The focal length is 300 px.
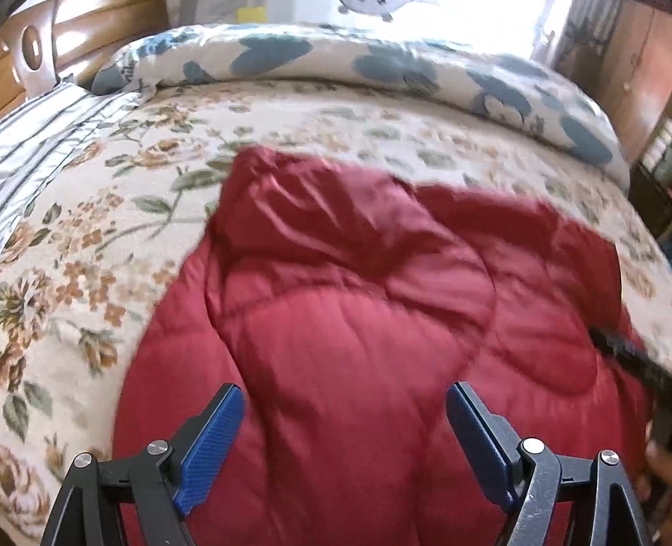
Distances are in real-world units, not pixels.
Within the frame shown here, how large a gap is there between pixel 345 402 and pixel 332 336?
3.1 centimetres

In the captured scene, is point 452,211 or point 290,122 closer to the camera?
point 452,211

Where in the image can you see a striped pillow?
(18,168)

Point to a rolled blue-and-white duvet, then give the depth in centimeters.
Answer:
(365,67), 67.8 centimeters

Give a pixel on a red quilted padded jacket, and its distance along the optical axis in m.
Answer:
(365,323), 0.142 m

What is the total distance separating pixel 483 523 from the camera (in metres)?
0.081

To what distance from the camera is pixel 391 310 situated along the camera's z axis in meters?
0.152

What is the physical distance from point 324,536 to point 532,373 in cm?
12.9

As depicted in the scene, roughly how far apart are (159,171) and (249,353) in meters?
0.418

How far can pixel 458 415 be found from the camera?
0.091 metres

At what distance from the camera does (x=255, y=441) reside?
0.346 feet

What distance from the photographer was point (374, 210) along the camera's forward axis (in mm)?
197

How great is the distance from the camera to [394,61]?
674 millimetres

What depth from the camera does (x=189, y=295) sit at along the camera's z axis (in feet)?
0.498

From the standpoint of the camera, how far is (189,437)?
7.0cm

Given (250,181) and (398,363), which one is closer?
(398,363)

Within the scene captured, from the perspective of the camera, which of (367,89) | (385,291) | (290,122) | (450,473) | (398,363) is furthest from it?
(367,89)

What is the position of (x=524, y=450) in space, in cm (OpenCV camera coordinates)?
(5.1, 4.7, 6.0)

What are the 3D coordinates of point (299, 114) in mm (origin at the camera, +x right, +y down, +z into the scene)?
(-75, -325, 556)

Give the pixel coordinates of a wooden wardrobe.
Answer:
(650, 57)

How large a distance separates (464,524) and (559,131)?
43.42 inches
